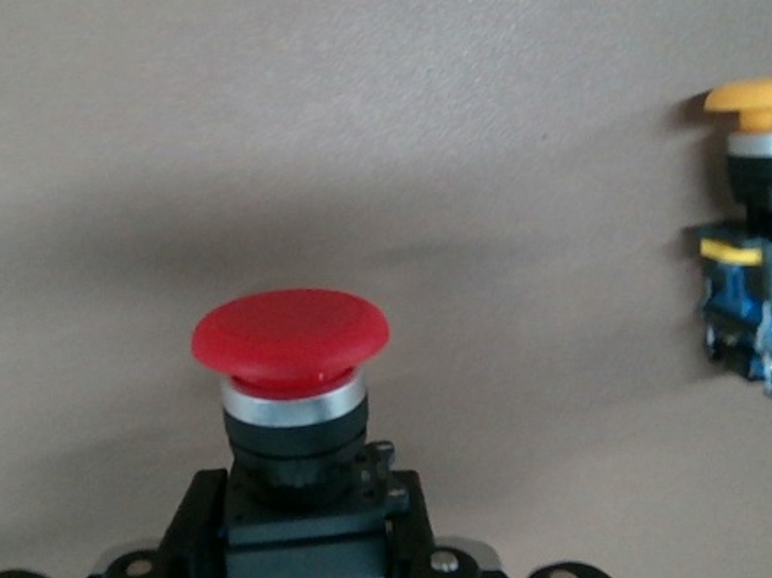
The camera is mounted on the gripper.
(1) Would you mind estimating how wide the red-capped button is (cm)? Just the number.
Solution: 3.6
